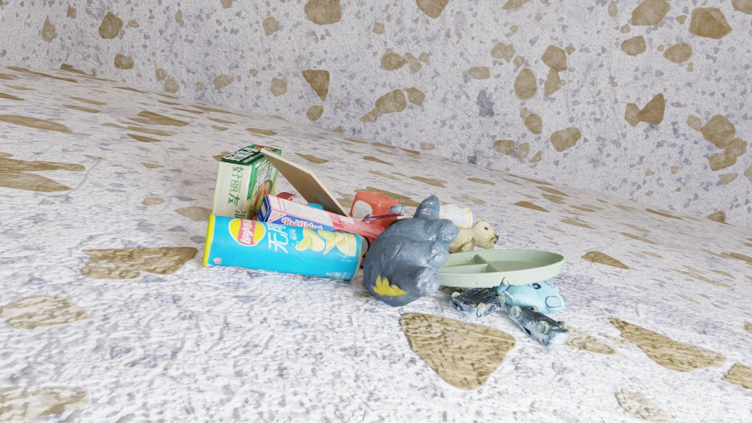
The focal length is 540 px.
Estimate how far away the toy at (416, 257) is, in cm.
75.3
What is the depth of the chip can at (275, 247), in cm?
75.2
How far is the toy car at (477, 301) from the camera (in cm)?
76.5
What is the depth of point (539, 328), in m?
0.720
